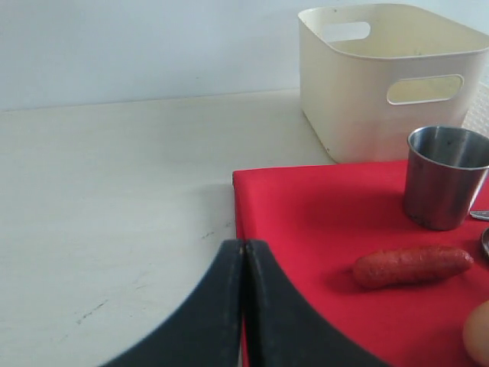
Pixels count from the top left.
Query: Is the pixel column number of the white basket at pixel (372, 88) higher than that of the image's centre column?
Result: yes
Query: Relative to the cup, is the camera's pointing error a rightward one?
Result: no
